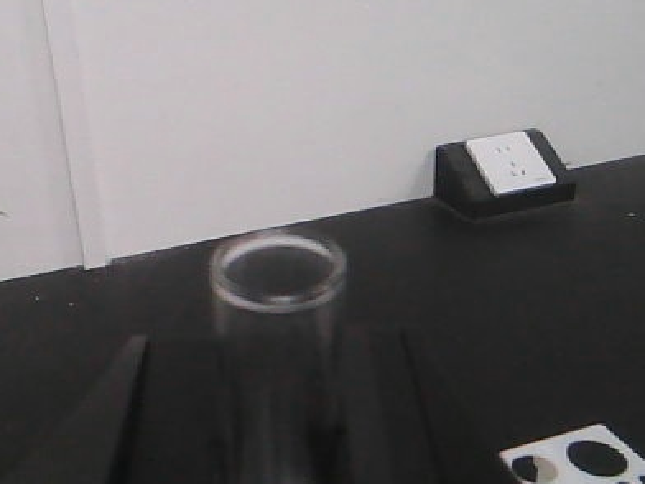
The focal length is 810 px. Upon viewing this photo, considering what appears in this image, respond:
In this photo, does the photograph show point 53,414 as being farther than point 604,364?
No

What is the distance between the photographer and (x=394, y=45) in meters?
0.930

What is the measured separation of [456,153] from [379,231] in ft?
0.478

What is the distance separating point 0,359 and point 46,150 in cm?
22.1

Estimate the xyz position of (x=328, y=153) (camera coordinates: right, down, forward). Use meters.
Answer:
(0.007, -0.103, 0.952)

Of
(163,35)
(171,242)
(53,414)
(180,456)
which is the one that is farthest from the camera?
(171,242)

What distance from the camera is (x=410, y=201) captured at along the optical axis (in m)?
1.022

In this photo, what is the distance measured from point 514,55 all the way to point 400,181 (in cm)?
20.7

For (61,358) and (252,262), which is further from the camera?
(61,358)

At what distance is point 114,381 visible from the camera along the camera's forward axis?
0.336ft

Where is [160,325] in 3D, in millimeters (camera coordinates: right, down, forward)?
(-154, 79, 768)

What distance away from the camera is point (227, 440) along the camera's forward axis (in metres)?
0.096

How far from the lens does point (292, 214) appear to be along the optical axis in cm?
96.5

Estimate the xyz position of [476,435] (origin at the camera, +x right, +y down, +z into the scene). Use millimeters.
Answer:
(17, 21, 94)

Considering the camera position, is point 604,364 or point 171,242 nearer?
point 604,364

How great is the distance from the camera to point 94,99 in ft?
2.678

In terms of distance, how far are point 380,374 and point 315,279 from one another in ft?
0.048

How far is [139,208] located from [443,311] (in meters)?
0.347

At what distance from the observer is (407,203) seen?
1.014 meters

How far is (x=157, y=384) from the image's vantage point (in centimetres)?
10.3

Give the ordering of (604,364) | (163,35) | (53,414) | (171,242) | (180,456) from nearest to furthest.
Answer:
(180,456), (53,414), (604,364), (163,35), (171,242)

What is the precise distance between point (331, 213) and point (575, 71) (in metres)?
0.363

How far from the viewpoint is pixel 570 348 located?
72.2 cm
